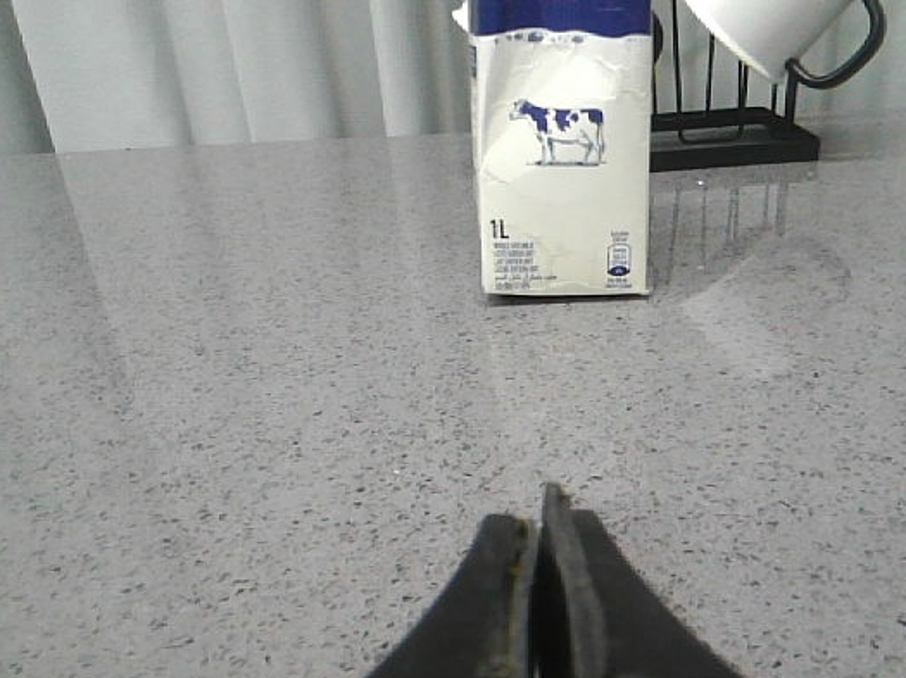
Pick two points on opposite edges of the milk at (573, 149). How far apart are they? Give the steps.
Physical size ~ 7.3 cm
Opposite edges: (473, 149), (649, 149)
Apparent size = 649 - 473 = 176 px
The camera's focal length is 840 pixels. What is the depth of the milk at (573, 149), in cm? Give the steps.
Depth = focal length * physical size / apparent size = 840 * 7.3 / 176 = 34.8 cm
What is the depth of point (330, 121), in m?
0.755
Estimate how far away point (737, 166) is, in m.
0.584
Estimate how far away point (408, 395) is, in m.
0.315
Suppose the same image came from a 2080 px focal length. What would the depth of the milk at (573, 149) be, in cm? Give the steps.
Depth = focal length * physical size / apparent size = 2080 * 7.3 / 176 = 86.3 cm
